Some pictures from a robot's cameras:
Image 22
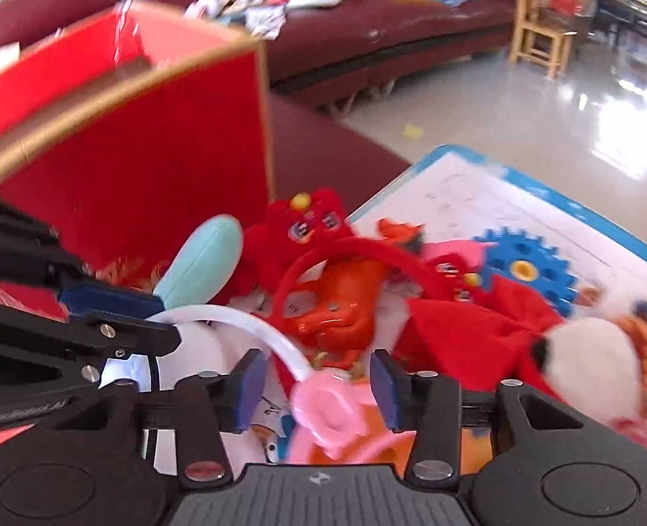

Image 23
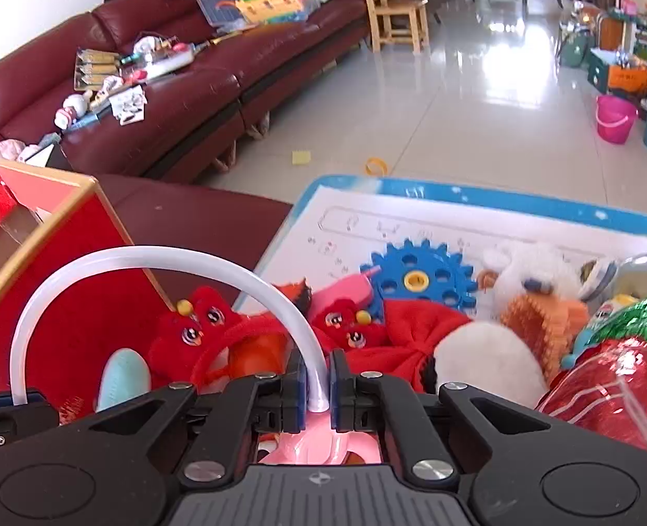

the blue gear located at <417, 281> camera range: 382 millimeters.
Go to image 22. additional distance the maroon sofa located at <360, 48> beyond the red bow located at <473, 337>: 1080 millimeters.
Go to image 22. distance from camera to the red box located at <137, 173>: 243 millimeters.
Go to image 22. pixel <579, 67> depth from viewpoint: 2175 millimeters.
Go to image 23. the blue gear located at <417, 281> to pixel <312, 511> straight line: 348 millimeters.
